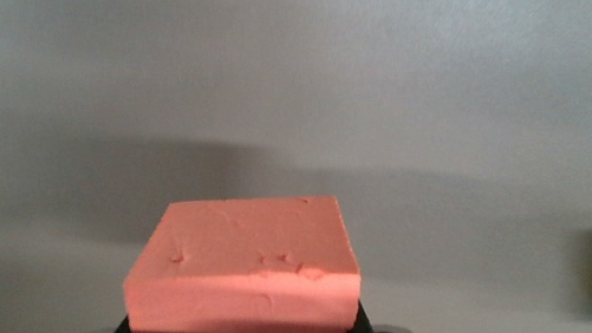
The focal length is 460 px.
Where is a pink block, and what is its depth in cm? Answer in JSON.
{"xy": [244, 287], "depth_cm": 12.0}
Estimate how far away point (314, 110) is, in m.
0.241
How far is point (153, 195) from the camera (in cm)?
25.5
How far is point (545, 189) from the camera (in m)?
0.252
